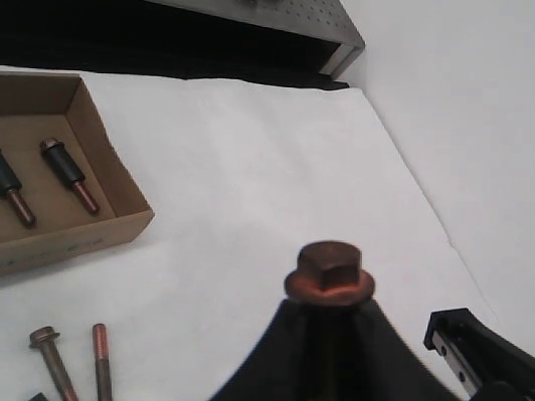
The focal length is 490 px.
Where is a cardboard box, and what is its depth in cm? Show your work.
Position in the image: (43, 107)
Edge pixels: (76, 75), (76, 254)
Span in the image = 254 - 75 = 179 px
Real span ~ 15.3 cm
Depth = focal length * real span / span in the image = 490 * 15.3 / 179 = 41.9 cm
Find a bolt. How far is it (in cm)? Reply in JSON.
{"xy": [41, 338], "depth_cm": 33.6}
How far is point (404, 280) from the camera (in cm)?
65.4
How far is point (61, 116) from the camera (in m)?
0.443
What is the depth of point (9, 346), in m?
0.334
